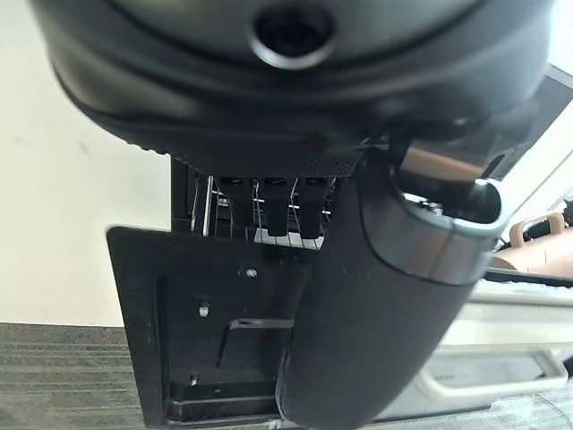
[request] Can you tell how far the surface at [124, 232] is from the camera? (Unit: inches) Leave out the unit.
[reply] 3.6
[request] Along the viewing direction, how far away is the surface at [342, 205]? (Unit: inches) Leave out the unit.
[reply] 2.8
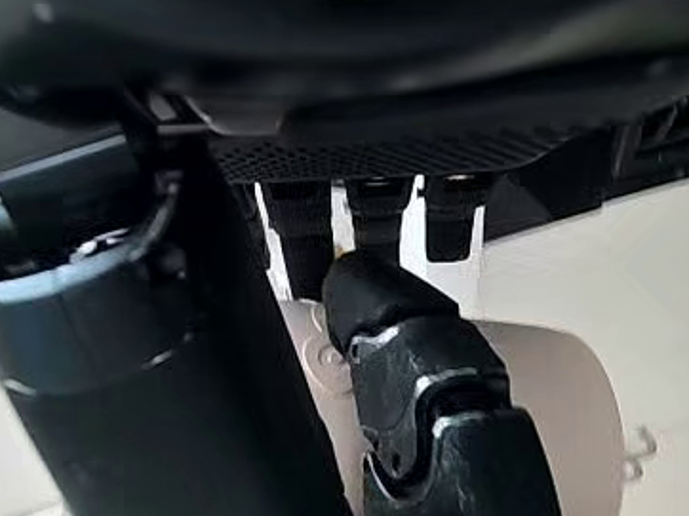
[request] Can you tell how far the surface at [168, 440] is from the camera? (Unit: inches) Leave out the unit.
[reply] 2.4
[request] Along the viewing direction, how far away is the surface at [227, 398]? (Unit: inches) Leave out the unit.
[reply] 2.5
